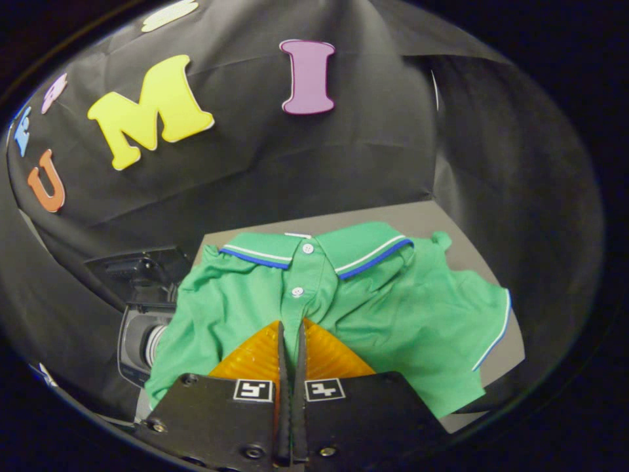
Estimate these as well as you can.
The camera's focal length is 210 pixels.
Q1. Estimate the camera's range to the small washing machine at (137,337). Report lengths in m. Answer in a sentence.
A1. It's about 0.380m away.

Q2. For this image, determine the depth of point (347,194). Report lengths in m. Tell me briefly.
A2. Around 0.669m.

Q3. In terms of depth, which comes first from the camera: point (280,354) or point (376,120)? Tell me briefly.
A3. Going with point (280,354).

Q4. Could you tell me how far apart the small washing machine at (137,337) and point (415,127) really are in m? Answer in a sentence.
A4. My estimate is 1.089m.

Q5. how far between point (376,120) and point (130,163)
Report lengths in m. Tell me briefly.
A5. 0.736m or so.

